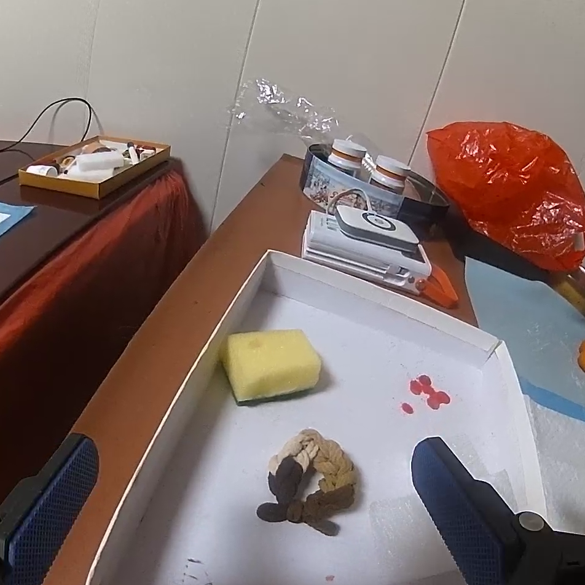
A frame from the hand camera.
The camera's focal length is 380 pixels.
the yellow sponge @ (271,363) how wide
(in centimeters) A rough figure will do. 5
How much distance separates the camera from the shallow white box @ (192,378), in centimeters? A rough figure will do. 22
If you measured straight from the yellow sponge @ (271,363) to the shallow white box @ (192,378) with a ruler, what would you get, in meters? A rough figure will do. 0.06
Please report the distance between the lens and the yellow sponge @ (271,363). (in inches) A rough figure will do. 10
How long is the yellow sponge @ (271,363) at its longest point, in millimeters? 66
